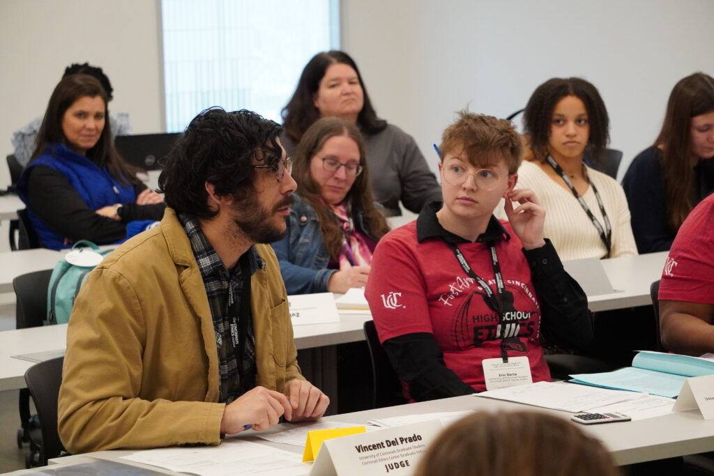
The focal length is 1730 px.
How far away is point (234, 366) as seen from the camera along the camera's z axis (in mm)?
3727

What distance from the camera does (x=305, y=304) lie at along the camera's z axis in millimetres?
5672

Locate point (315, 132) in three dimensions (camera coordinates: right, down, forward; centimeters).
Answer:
(-16, -41, 669)

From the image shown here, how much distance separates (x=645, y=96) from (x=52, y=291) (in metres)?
7.87

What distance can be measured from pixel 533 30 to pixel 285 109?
6.44 m

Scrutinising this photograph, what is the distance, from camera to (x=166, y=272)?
3.45 meters

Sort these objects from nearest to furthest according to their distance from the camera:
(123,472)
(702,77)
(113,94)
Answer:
1. (123,472)
2. (702,77)
3. (113,94)

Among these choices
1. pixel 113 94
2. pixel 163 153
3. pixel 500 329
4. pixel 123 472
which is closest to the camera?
pixel 123 472

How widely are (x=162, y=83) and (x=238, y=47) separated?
46.4 inches

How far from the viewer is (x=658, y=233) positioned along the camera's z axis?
809 centimetres

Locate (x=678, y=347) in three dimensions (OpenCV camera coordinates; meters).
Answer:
(0.84, 0.29, 4.53)

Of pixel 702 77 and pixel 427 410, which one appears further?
pixel 702 77

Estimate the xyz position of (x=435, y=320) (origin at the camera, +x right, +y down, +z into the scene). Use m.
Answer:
(0.21, 0.22, 4.53)

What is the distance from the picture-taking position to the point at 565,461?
131cm

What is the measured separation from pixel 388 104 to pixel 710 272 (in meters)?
13.4

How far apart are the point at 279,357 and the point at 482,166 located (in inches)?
42.9

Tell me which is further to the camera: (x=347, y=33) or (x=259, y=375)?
(x=347, y=33)

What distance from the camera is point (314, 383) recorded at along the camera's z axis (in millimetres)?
5913

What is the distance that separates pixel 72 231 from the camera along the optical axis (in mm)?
8327

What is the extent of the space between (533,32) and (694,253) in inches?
412

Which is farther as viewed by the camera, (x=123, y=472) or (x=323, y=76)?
(x=323, y=76)

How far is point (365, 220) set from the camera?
22.5ft

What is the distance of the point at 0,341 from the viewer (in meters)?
5.22
